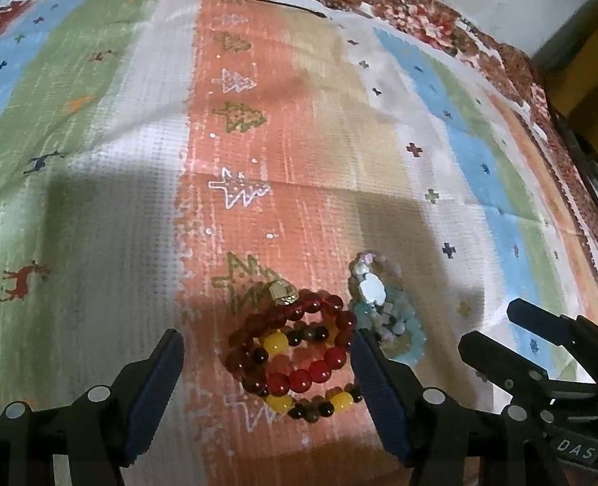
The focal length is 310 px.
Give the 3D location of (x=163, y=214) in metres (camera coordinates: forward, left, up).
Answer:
(0.179, 0.084, 0.018)

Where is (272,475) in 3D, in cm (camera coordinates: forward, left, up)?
(13.5, 1.1, -12.8)

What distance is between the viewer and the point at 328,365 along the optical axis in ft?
0.537

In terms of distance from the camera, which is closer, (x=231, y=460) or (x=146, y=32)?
(x=231, y=460)

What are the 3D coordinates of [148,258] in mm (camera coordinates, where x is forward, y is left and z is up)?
(164, 87, -9)

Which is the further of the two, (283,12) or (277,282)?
(283,12)

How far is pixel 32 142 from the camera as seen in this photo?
0.160m

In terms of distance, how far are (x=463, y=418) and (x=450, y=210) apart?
0.262 metres

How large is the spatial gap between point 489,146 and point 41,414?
1.863 feet

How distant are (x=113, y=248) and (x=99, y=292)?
1.12 inches

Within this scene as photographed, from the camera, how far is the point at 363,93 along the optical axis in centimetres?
33.9

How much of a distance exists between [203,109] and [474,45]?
91.0 cm

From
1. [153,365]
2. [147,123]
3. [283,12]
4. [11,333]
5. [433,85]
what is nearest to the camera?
[153,365]

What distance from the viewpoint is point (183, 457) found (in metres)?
0.122

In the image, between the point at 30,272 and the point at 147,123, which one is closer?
the point at 30,272

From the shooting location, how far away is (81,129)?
0.176 meters

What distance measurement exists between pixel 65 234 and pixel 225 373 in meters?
0.127

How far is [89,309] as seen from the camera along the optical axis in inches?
5.43

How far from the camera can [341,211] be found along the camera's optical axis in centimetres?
23.4

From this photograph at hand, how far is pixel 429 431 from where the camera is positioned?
2.53 inches

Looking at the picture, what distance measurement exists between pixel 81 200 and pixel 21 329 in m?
0.089

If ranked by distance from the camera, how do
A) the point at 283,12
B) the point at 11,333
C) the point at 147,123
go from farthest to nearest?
the point at 283,12 → the point at 147,123 → the point at 11,333

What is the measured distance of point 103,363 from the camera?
5.08 inches
